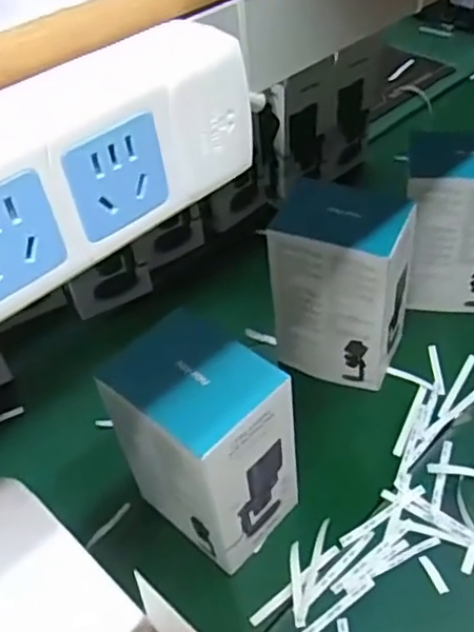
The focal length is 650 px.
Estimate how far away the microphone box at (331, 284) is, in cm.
83.8
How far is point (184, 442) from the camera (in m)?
0.616
